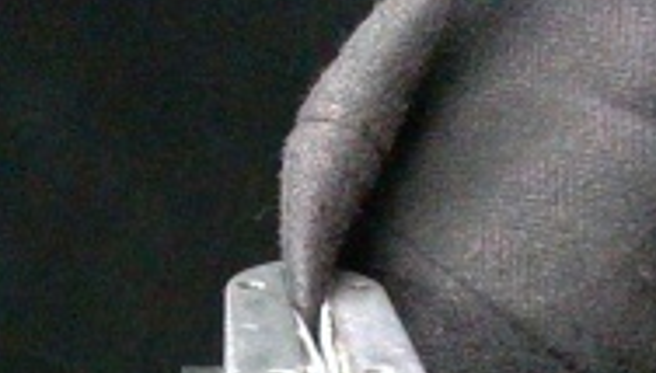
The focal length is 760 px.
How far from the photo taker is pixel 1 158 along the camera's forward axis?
3.657 ft

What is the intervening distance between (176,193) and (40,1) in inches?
14.67

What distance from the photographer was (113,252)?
123.5cm

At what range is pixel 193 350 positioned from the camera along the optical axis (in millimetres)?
1338

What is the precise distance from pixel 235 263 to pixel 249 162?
7.27 inches

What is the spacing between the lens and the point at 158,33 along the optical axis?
125.0cm

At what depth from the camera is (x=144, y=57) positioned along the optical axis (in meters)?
1.24

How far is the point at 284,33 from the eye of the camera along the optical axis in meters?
1.39

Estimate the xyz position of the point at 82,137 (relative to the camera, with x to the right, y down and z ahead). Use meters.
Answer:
(-0.393, -0.079, 1.189)

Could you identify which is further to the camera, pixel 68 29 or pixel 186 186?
pixel 186 186

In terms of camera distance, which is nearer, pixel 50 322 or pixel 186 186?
pixel 50 322

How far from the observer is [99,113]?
120.1cm

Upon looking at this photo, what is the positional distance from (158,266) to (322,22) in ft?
1.76

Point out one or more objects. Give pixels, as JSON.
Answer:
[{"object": "cloth", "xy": [612, 176]}]

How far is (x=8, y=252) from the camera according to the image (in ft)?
3.71

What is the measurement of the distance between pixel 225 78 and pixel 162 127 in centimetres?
14.3

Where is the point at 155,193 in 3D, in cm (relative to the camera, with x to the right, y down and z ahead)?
(-29.4, 1.2, 126.9)
